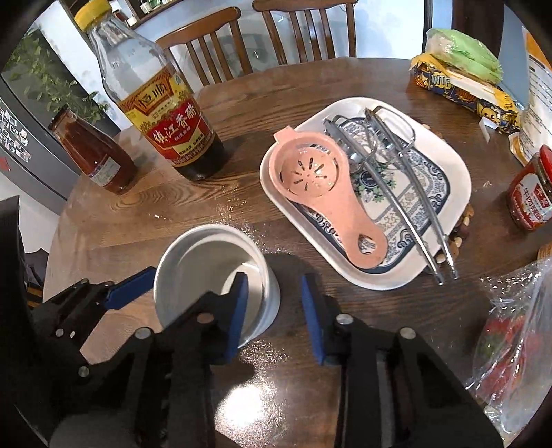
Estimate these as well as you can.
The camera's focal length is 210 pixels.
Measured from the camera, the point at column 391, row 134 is 5.4 in away.
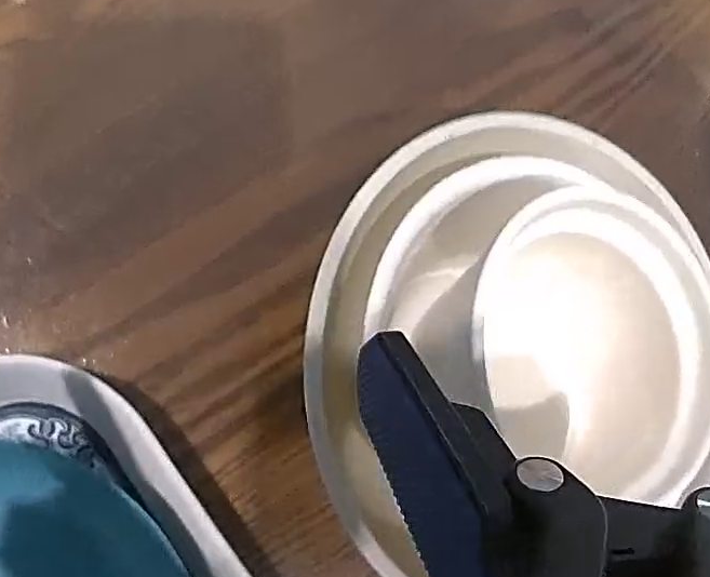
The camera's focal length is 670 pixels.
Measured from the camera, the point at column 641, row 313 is 6.8 in away.
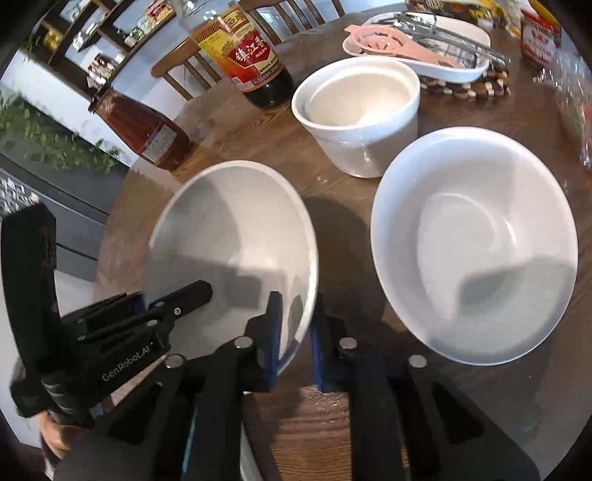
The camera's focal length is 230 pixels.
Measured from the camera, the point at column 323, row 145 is 5.3 in away.
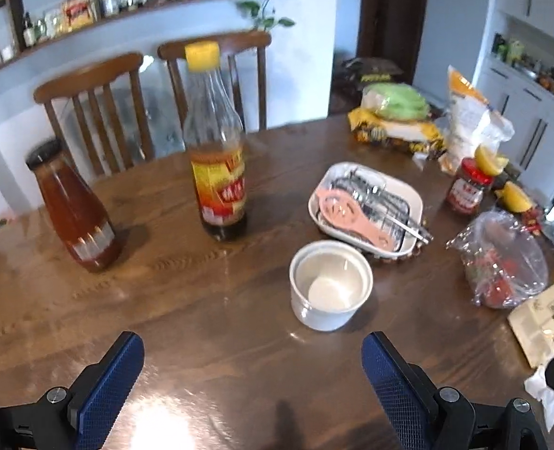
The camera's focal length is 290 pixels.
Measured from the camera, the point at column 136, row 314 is 11.9 in away.
